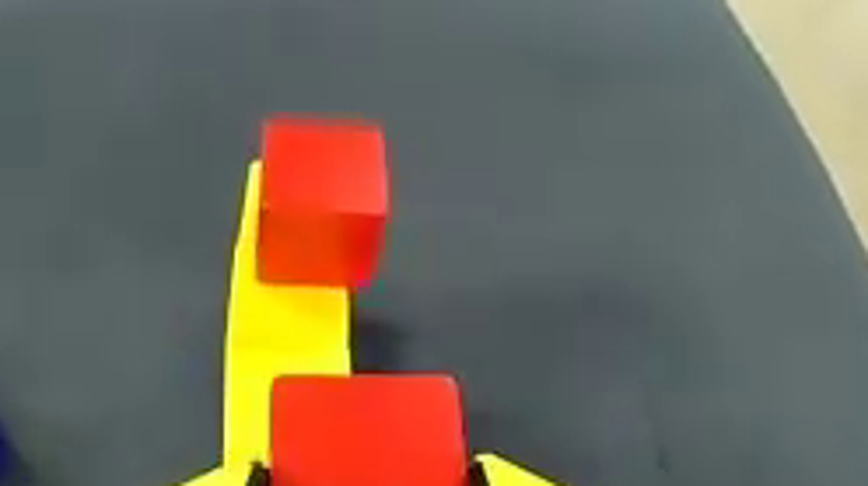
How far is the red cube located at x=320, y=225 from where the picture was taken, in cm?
Estimated at 17.1 cm.

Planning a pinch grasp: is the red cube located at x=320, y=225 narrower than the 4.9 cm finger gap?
Yes

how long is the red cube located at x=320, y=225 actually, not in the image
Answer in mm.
Somewhere around 41 mm.

